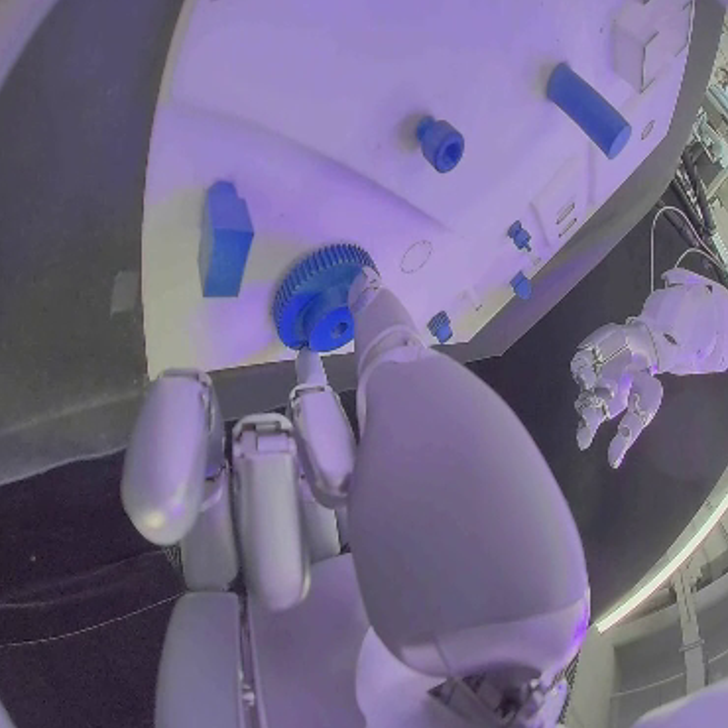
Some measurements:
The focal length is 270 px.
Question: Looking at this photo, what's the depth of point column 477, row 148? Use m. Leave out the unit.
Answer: 0.102

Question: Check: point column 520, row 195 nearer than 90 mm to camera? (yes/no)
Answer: no

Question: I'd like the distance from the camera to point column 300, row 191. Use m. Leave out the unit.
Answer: 0.094

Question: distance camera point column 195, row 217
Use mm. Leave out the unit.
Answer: 77

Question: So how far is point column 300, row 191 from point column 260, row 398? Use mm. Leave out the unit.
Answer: 147

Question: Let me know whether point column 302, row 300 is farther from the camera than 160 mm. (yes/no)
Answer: no

